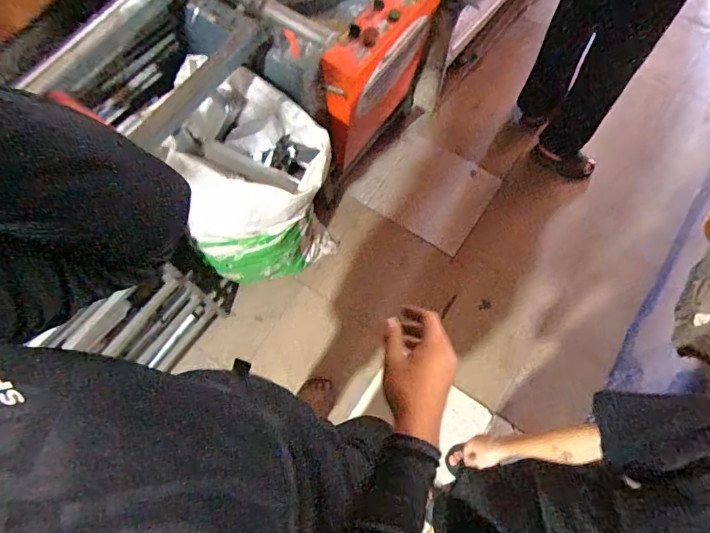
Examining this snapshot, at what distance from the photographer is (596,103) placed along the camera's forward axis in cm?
179.5

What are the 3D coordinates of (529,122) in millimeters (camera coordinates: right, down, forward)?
(788, -647, 2009)

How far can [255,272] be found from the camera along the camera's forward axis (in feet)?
5.332

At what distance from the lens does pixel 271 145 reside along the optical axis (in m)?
1.277

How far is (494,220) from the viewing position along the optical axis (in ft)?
6.251

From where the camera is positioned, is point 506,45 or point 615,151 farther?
point 506,45

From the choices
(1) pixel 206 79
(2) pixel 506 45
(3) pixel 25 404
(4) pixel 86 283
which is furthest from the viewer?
(2) pixel 506 45

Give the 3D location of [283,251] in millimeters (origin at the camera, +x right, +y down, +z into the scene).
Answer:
(-249, -52, 1545)

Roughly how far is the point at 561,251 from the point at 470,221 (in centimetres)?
40.2

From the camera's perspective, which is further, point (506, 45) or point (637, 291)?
point (506, 45)

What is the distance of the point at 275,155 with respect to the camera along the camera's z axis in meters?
1.281

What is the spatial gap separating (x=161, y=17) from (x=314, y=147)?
60.2 cm

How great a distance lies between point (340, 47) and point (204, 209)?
55.5 centimetres

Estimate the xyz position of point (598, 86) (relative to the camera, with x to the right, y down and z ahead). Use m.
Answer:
(0.957, -0.706, 1.755)

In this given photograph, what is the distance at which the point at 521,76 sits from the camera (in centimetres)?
222.5

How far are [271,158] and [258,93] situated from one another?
21.3 centimetres

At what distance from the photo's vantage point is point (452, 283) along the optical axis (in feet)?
5.893

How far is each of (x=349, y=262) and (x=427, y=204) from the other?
1.418ft

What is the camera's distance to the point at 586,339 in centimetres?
169.9

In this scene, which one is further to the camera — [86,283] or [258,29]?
[258,29]

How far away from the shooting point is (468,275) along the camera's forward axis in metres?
1.802

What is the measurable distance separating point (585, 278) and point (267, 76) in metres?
1.427

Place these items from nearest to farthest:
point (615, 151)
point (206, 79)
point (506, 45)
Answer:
point (206, 79), point (615, 151), point (506, 45)
